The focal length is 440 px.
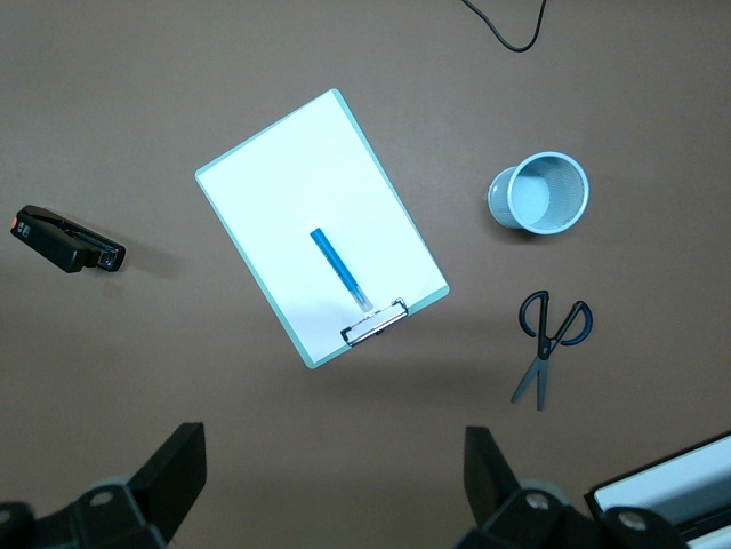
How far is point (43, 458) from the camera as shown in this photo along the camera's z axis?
0.64 meters

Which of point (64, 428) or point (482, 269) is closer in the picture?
point (482, 269)

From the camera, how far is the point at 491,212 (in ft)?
1.88

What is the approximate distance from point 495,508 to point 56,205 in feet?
2.26

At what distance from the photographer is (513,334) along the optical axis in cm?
59.6

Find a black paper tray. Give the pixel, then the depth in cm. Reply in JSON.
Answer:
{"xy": [673, 491], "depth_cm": 58.9}

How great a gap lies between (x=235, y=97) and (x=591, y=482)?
0.71 metres

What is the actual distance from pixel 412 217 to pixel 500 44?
0.25 metres

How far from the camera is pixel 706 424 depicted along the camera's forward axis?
599mm

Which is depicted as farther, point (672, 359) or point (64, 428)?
point (64, 428)

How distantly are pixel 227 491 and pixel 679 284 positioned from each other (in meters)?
0.69

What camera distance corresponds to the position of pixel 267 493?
0.63 meters

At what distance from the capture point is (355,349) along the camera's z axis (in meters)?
0.61

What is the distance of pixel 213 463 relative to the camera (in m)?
0.63

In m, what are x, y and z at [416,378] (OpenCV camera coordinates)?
(0.066, 0.139, 0.607)

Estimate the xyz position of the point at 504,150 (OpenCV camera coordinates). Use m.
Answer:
(0.177, -0.164, 0.575)

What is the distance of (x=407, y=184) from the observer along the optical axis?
583mm
